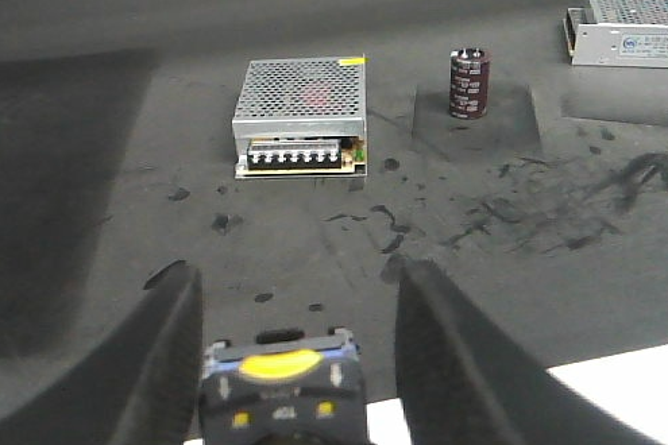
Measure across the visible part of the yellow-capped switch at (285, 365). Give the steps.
Real size ≈ 1.3 cm
Endpoints: (239, 372), (319, 361)
Size in the image = sqrt((319 - 239)^2 + (372 - 361)^2) = 81 px
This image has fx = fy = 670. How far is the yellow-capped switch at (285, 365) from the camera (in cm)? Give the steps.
Depth = focal length * real size / size in the image = 670 * 1.3 / 81 = 10.8 cm
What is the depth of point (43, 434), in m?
0.07
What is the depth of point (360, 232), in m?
0.43
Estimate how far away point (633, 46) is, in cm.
58.0
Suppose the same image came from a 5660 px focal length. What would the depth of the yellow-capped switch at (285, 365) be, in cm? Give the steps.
Depth = focal length * real size / size in the image = 5660 * 1.3 / 81 = 90.8 cm
